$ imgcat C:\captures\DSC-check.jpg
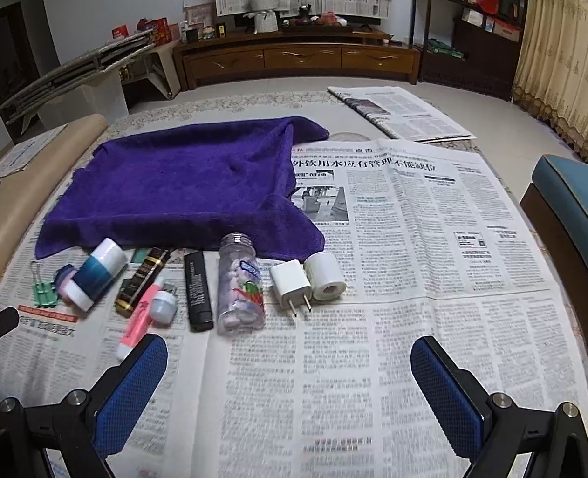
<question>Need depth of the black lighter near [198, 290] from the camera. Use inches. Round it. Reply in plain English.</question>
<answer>The camera's distance to the black lighter near [198, 290] comes out to 9 inches.</answer>
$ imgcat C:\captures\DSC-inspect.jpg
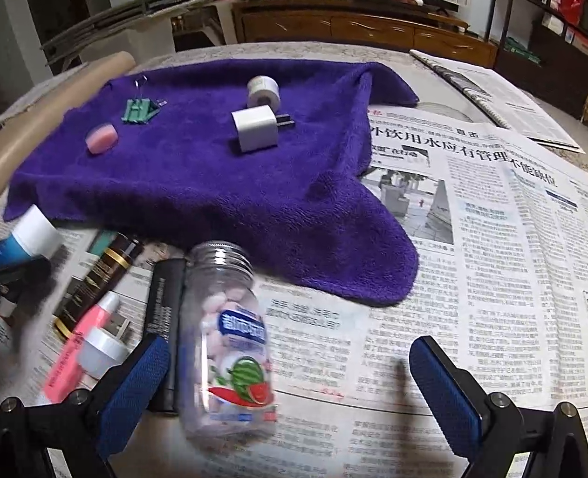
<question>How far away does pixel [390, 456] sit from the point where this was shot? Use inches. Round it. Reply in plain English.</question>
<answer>In this image, the depth of pixel [390, 456] is roughly 4 inches.</answer>
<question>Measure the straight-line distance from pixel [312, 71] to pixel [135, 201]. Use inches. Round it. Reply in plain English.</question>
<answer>From pixel [312, 71] to pixel [135, 201] it is 8 inches.</answer>
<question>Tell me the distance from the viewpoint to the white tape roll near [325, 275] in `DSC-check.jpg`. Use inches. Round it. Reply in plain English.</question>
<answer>Looking through the camera, the white tape roll near [325, 275] in `DSC-check.jpg` is about 9 inches away.</answer>
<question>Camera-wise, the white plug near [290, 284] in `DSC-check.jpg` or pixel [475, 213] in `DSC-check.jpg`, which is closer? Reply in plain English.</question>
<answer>Measured from the camera, the closer of the white plug near [290, 284] in `DSC-check.jpg` and pixel [475, 213] in `DSC-check.jpg` is the white plug near [290, 284] in `DSC-check.jpg`.</answer>
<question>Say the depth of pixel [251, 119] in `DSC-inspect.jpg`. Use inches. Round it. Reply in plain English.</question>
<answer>The range from the camera to pixel [251, 119] in `DSC-inspect.jpg` is 7 inches.</answer>
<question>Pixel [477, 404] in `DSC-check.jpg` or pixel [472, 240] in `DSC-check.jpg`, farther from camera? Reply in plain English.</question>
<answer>Between pixel [477, 404] in `DSC-check.jpg` and pixel [472, 240] in `DSC-check.jpg`, the object deeper in the scene is pixel [472, 240] in `DSC-check.jpg`.</answer>
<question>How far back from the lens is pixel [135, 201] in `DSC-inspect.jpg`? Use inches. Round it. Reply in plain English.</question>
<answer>Measured from the camera, pixel [135, 201] in `DSC-inspect.jpg` is 6 inches away.</answer>
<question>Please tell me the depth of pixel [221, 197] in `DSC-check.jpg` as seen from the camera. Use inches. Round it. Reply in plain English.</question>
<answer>Pixel [221, 197] in `DSC-check.jpg` has a depth from the camera of 13 inches.</answer>
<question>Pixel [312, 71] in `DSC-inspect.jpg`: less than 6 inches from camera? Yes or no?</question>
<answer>no</answer>
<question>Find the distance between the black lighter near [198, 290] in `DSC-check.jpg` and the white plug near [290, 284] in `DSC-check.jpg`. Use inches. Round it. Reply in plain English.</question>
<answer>As the crow flies, the black lighter near [198, 290] in `DSC-check.jpg` to the white plug near [290, 284] in `DSC-check.jpg` is 3 inches.</answer>
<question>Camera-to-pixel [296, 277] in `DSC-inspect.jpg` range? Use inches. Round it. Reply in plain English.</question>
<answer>Looking through the camera, pixel [296, 277] in `DSC-inspect.jpg` is about 6 inches away.</answer>
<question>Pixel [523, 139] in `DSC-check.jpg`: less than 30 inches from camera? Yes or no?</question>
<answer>no</answer>
